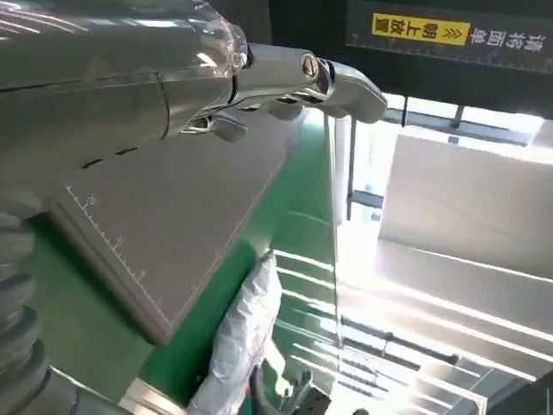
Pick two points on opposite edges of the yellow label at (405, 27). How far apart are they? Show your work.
Physical size ≈ 9.0 cm
Edge pixels: (372, 24), (468, 34)
Size in pixels = sqrt((468 - 372)^2 + (34 - 24)^2) = 97 px
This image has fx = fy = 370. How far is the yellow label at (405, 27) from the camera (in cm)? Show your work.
Distance = focal length * physical size / size in pixels = 370 * 9.0 / 97 = 34.3 cm
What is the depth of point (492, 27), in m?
0.327
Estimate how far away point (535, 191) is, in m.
2.457
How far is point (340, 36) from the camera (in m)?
0.390
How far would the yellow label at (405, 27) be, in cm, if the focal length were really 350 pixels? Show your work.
Distance = focal length * physical size / size in pixels = 350 * 9.0 / 97 = 32.5 cm
